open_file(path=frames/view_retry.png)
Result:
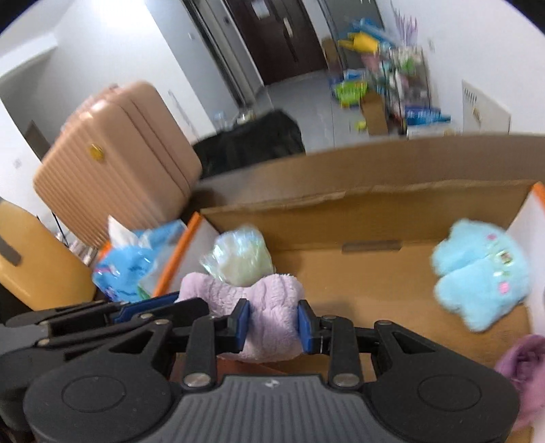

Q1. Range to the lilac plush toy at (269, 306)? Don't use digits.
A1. fourteen centimetres

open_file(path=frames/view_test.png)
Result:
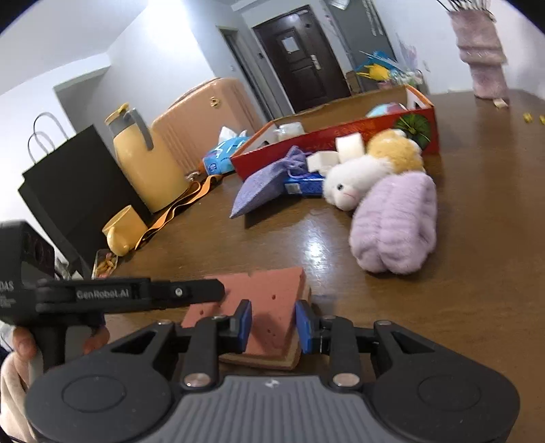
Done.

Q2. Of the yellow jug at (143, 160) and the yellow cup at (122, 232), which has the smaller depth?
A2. the yellow cup

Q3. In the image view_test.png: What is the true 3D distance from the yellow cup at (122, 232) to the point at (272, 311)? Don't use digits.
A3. forty-eight centimetres

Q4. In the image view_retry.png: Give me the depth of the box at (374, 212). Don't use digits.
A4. twenty centimetres

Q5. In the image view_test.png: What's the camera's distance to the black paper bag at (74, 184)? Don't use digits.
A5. forty-six centimetres

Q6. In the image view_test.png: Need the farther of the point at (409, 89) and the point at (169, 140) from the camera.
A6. the point at (169, 140)

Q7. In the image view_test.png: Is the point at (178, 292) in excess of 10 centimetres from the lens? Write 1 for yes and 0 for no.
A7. 1

